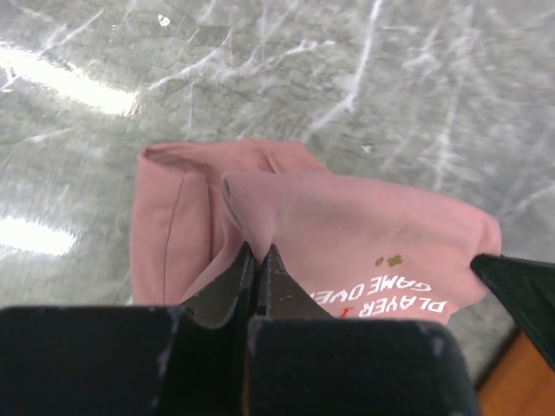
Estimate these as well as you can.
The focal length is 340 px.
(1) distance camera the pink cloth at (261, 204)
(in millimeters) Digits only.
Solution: 159
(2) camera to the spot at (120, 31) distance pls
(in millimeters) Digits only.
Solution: 200
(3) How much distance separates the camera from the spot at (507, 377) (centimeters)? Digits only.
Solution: 38.3
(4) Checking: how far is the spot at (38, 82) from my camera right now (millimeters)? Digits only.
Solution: 190
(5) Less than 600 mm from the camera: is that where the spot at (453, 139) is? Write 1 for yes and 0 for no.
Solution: 1
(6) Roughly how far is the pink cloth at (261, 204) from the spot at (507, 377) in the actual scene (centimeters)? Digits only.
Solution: 40.1
